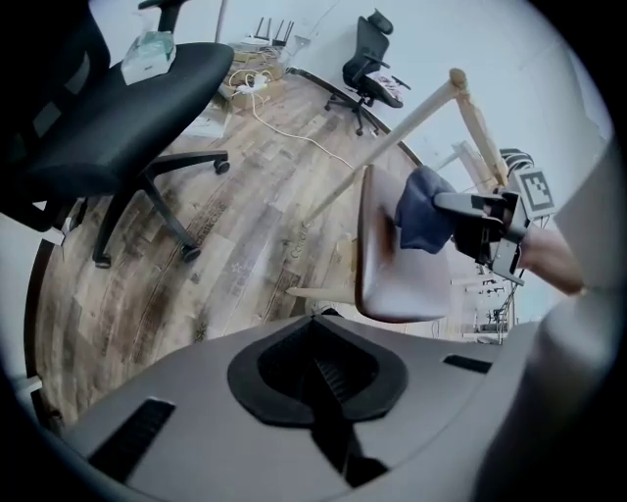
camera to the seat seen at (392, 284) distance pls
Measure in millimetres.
~220 millimetres
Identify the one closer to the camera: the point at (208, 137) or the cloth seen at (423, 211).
the cloth seen at (423, 211)
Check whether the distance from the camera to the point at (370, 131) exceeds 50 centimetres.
yep
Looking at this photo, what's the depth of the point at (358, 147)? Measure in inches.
~43.4 inches
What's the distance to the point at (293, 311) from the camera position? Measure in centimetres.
~55.2 centimetres
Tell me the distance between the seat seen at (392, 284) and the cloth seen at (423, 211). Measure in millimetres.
~131 millimetres
